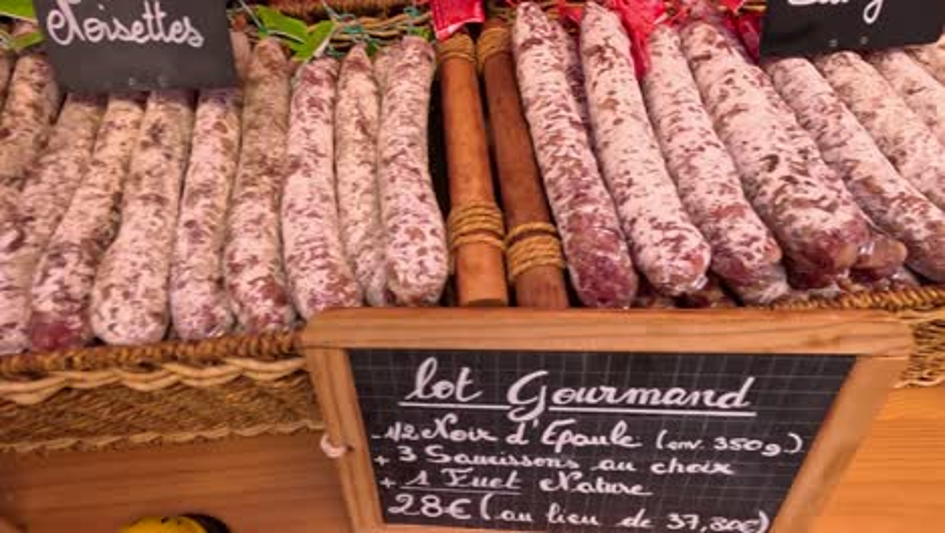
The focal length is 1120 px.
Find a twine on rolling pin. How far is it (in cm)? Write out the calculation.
Pixel: (475, 227)
Edges: (451, 239), (501, 215)
Span in the image = √((501 - 451)² + (239 - 215)²) = 55 px
Actual span ≈ 3.2 cm
Depth = focal length × actual span / span in the image = 1120 × 3.2 / 55 = 65.2 cm
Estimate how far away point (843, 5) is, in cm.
71.4
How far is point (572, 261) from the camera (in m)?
0.631
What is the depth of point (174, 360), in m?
0.610
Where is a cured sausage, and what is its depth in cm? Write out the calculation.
Pixel: (206, 212)
Edges: (190, 338), (235, 35)
Span in the image = √((235 - 190)² + (338 - 35)²) = 306 px
Actual span ≈ 18.4 cm
Depth = focal length × actual span / span in the image = 1120 × 18.4 / 306 = 67.3 cm
